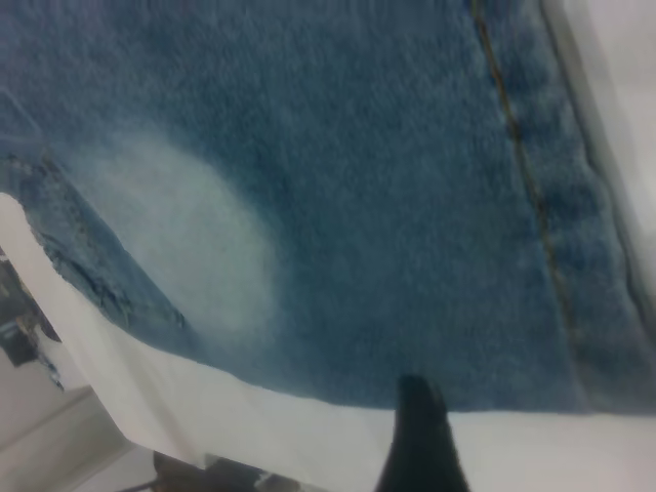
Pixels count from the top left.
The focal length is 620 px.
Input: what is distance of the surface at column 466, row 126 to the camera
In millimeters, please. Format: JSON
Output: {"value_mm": 139}
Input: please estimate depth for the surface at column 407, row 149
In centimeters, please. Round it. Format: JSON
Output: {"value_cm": 15}
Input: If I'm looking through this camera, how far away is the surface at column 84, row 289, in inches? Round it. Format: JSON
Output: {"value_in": 19}
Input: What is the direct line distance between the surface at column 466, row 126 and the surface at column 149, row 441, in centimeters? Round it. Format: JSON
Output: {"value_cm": 66}
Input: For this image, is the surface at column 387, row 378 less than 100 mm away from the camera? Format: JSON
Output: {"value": false}
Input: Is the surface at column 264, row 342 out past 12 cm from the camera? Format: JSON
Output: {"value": true}
